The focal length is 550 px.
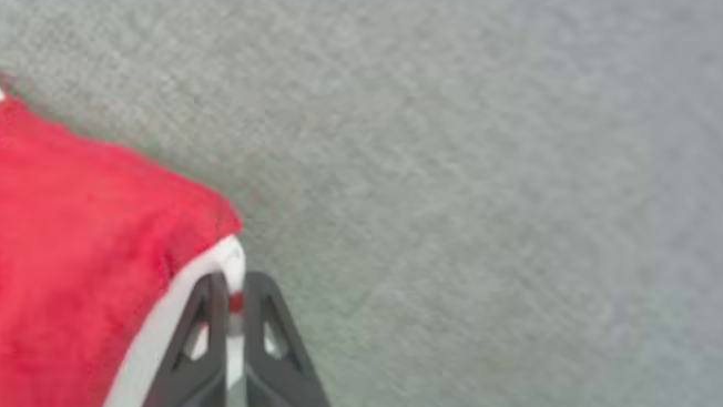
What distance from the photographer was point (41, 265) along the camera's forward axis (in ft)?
0.35

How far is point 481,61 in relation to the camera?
0.17 m

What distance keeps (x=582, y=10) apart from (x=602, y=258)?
7.2 cm

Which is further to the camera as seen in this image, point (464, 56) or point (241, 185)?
point (464, 56)

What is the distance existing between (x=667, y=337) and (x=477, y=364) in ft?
0.21

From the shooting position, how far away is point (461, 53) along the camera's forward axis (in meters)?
0.16

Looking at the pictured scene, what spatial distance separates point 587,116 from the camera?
178mm

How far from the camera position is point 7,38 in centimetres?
12.2

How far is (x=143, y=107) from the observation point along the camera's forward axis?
0.437ft

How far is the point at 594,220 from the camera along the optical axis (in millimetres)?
179

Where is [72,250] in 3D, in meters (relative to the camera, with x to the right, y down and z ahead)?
(-0.063, 0.010, 0.109)

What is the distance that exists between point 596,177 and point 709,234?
1.80 inches

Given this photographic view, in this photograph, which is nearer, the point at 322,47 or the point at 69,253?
the point at 69,253

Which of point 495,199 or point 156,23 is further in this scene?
point 495,199

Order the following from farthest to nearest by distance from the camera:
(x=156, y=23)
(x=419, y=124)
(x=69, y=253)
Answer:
1. (x=419, y=124)
2. (x=156, y=23)
3. (x=69, y=253)

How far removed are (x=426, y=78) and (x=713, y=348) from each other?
130mm

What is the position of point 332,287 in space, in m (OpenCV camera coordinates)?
(-0.008, 0.023, 0.151)

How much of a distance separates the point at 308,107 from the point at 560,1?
8.0cm

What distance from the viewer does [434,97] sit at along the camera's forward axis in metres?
0.16

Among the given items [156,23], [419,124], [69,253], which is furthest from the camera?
[419,124]

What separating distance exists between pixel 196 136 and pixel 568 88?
0.11 m

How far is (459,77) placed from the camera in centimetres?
16.3

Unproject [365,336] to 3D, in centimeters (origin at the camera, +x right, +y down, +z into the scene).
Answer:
(0.1, 3.8, 15.4)
